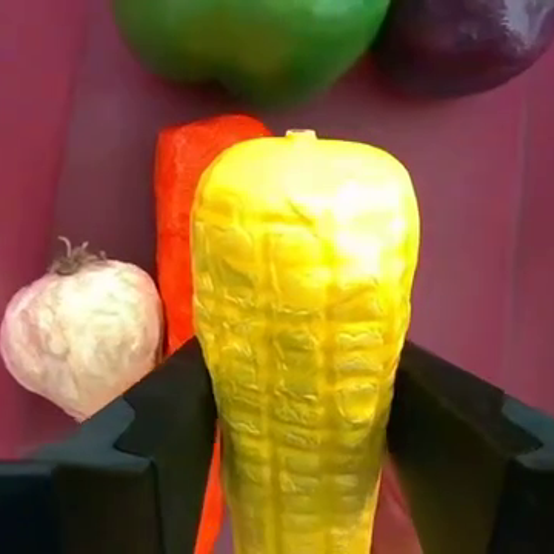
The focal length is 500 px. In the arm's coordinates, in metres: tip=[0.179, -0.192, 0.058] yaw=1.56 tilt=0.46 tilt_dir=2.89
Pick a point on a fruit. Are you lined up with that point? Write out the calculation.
Fruit: pixel (305, 220)
Spot straight below the gripper: (308, 360)
Offset right in the image ≈ -0.008 m
Offset up in the image ≈ 0.023 m
Image right, in the arm's axes = (cos(yaw), sin(yaw)) = (cos(1.56), sin(1.56)) = (0.011, 1.000)
Image up, in the arm's axes = (-sin(yaw), cos(yaw)) = (-1.000, 0.011)
Move = offset right * image right + offset up * image up = -0.008 * (0.011, 1.000) + 0.023 * (-1.000, 0.011) = (-0.023, -0.008) m
Target = tip + move = (0.179, -0.192) + (-0.023, -0.008) = (0.156, -0.200) m
Distance to move = sqrt((-0.023)^2 + (-0.008)^2) = 0.024 m
Lined up (within 0.02 m)? 0.024 >= 0.02, so no
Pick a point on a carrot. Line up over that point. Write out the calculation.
Carrot: pixel (196, 140)
Spot straight below the gripper: (308, 360)
Offset right in the image ≈ -0.026 m
Offset up in the image ≈ 0.058 m
Image right, in the arm's axes = (cos(yaw), sin(yaw)) = (cos(1.56), sin(1.56)) = (0.011, 1.000)
Image up, in the arm's axes = (-sin(yaw), cos(yaw)) = (-1.000, 0.011)
Move = offset right * image right + offset up * image up = -0.026 * (0.011, 1.000) + 0.058 * (-1.000, 0.011) = (-0.058, -0.025) m
Target = tip + move = (0.179, -0.192) + (-0.058, -0.025) = (0.121, -0.217) m
Distance to move = sqrt((-0.058)^2 + (-0.025)^2) = 0.063 m
Already lined up (within 0.02 m)? 0.063 >= 0.02, so no
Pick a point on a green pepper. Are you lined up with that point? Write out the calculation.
Green pepper: pixel (274, 48)
Spot straight below the gripper: (308, 360)
Offset right in the image ≈ -0.007 m
Offset up in the image ≈ 0.074 m
Image right, in the arm's axes = (cos(yaw), sin(yaw)) = (cos(1.56), sin(1.56)) = (0.011, 1.000)
Image up, in the arm's axes = (-sin(yaw), cos(yaw)) = (-1.000, 0.011)
Move = offset right * image right + offset up * image up = -0.007 * (0.011, 1.000) + 0.074 * (-1.000, 0.011) = (-0.074, -0.006) m
Target = tip + move = (0.179, -0.192) + (-0.074, -0.006) = (0.105, -0.198) m
Distance to move = sqrt((-0.074)^2 + (-0.006)^2) = 0.074 m
Lined up (within 0.02 m)? 0.074 >= 0.02, so no
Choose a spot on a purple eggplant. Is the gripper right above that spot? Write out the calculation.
Purple eggplant: pixel (456, 45)
Spot straight below the gripper: (308, 360)
Offset right in the image ≈ 0.047 m
Offset up in the image ≈ 0.087 m
Image right, in the arm's axes = (cos(yaw), sin(yaw)) = (cos(1.56), sin(1.56)) = (0.011, 1.000)
Image up, in the arm's axes = (-sin(yaw), cos(yaw)) = (-1.000, 0.011)
Move = offset right * image right + offset up * image up = 0.047 * (0.011, 1.000) + 0.087 * (-1.000, 0.011) = (-0.086, 0.048) m
Target = tip + move = (0.179, -0.192) + (-0.086, 0.048) = (0.093, -0.144) m
Distance to move = sqrt((-0.086)^2 + 0.048^2) = 0.098 m
Lined up (within 0.02 m)? 0.098 >= 0.02, so no
